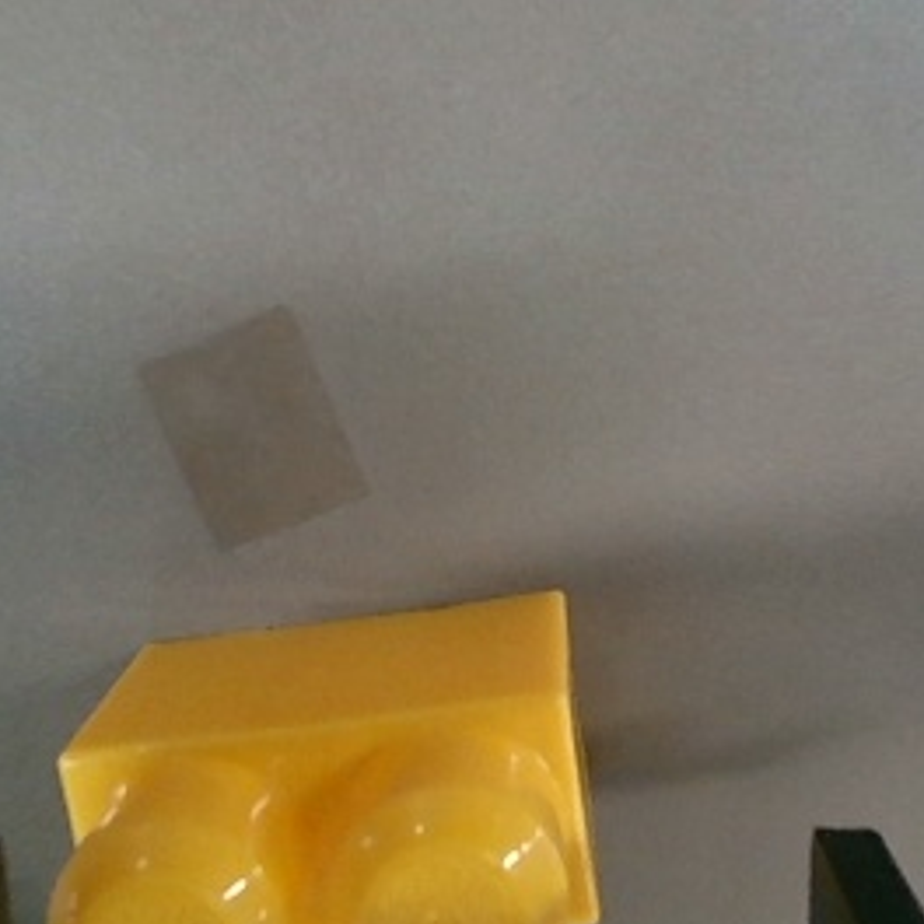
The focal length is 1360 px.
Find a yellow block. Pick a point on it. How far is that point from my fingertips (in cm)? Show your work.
Where the fingertips would meet: pixel (415, 860), depth ≈ 16.4 cm
Yellow block: pixel (355, 789), depth ≈ 16.0 cm
Forward = object depth - fingertip depth = 16.0 - 16.4 = -0.4 cm
Right of the fingertips ≈ -0.7 cm
Down from the fingertips ≈ -1.0 cm
Distance = sqrt(forward^2 + right^2 + down^2) = sqrt((-0.4)^2 + (-0.7)^2 + (-1.0)^2) = 1.3 cm
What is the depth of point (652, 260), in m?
0.19
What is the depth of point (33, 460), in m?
0.20
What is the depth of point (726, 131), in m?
0.19
